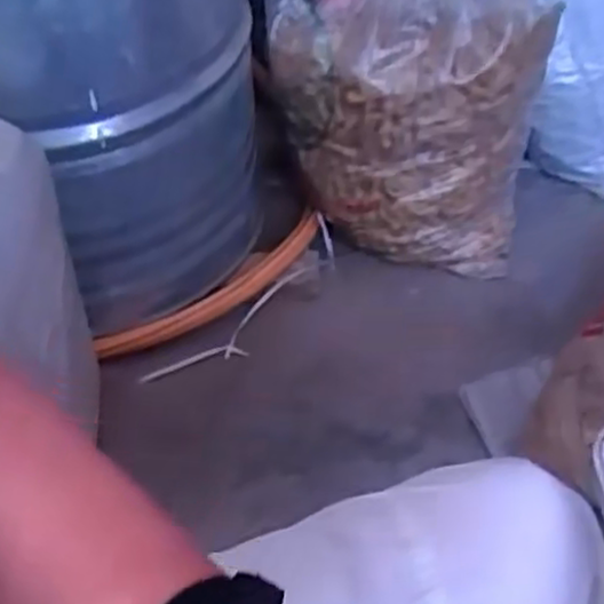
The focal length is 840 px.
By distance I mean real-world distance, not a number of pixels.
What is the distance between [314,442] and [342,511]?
2.260ft

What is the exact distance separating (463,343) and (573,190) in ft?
1.23

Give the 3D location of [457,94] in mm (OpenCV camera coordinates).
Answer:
(202, -270, 1091)

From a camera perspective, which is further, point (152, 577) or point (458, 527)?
point (458, 527)

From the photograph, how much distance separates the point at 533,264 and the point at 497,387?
268mm

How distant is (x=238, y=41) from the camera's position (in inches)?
45.90

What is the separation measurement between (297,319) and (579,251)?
438 millimetres

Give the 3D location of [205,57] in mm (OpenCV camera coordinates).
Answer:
(-122, -308, 1071)

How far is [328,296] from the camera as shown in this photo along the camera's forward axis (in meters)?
1.29

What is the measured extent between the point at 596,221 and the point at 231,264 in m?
0.58

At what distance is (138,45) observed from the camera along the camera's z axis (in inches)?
38.83

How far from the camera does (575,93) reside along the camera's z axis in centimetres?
130.2

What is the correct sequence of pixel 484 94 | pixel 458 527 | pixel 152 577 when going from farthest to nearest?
pixel 484 94 → pixel 458 527 → pixel 152 577

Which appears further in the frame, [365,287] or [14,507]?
[365,287]

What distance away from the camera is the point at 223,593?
0.842ft

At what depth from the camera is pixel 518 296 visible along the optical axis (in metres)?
1.23

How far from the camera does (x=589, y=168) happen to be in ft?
4.50

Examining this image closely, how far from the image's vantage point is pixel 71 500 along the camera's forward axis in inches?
10.94

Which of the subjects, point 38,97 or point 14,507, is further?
point 38,97

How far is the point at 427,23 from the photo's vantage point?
1.08 meters

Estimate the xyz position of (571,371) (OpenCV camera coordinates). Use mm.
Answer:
(308, 79, 950)

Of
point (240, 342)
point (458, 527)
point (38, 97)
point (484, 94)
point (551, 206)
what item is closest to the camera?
point (458, 527)

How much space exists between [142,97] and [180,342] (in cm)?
36.7
